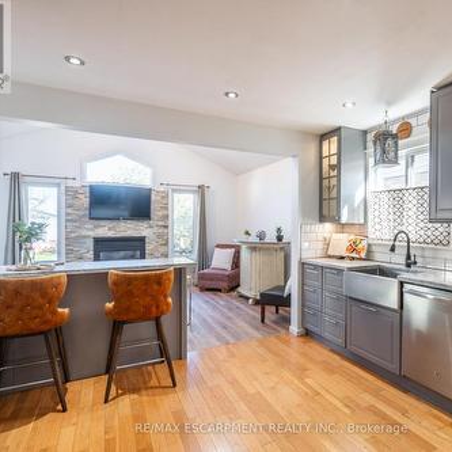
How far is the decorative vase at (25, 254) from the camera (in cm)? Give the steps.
Endpoints: (27, 243), (25, 266)
Real size: about 18.6 cm
Size in the image = sqrt((27 - 25)^2 + (266 - 243)^2) = 23 px
Focal length: about 310 px
Depth = focal length * real size / size in the image = 310 * 18.6 / 23 = 250.7 cm
